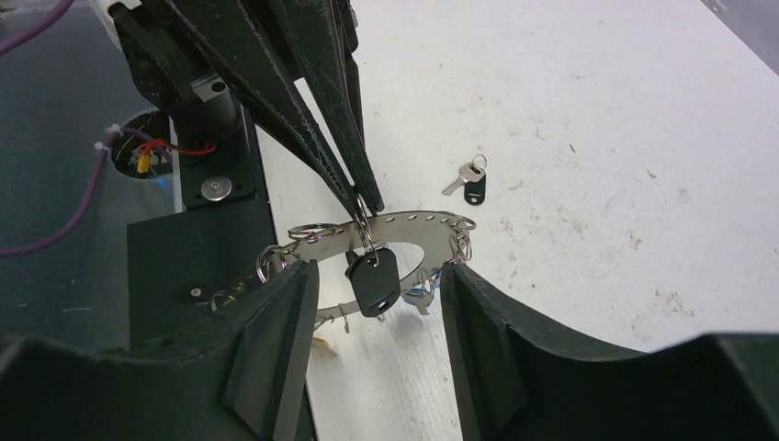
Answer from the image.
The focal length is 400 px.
[request] To get the black tag @ (374, 279) sharp after focusing on the silver key @ (471, 174), would the focus have to move farther out?
[reply] No
[request] Using the usual image convention with the origin at the top-left corner, which has a greater row index: the black tag @ (374, 279) or the silver key @ (471, 174)?
[reply] The black tag
